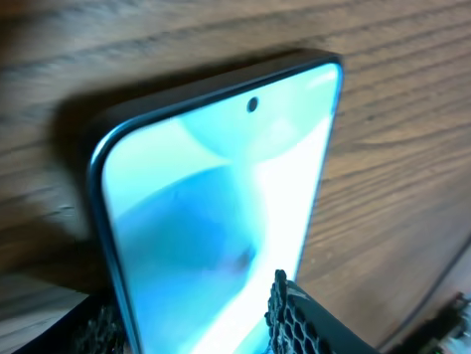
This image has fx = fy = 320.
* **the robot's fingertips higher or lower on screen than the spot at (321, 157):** lower
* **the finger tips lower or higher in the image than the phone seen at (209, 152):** lower
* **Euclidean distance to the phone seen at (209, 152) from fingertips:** 2 inches
